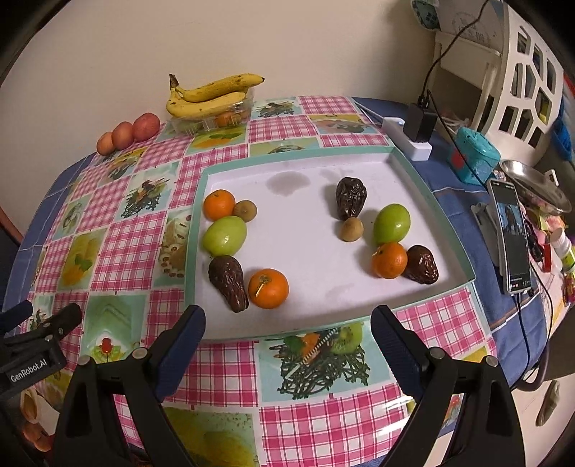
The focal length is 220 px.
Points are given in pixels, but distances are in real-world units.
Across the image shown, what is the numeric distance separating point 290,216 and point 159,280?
0.17 metres

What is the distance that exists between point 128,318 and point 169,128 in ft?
1.56

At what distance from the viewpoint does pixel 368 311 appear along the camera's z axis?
18.9cm

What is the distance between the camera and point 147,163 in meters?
0.35

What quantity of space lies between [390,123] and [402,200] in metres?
0.20

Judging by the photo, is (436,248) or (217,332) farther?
(436,248)

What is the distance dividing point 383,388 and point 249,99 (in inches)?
19.39

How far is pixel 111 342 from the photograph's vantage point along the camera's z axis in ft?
0.58

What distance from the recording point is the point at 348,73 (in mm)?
420

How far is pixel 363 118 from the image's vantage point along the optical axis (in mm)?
400

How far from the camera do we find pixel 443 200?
10.15 inches

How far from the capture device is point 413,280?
0.20 m

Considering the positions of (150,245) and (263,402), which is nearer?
(263,402)

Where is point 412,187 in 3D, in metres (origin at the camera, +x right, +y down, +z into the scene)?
(0.175, -0.083, 0.262)

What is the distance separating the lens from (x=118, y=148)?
1.374 ft

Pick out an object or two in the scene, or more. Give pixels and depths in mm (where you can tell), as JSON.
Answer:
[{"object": "small brown fruit", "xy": [245, 210], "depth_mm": 237}, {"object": "clear plastic box", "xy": [212, 120]}, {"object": "orange", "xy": [219, 203], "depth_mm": 235}, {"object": "phone", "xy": [510, 235]}, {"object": "green fruit", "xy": [225, 235], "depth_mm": 204}, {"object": "dark wrinkled fruit", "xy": [229, 282], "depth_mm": 187}]

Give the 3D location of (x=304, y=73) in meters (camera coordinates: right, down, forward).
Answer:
(0.046, -0.431, 0.423)

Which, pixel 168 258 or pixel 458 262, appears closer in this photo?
pixel 458 262
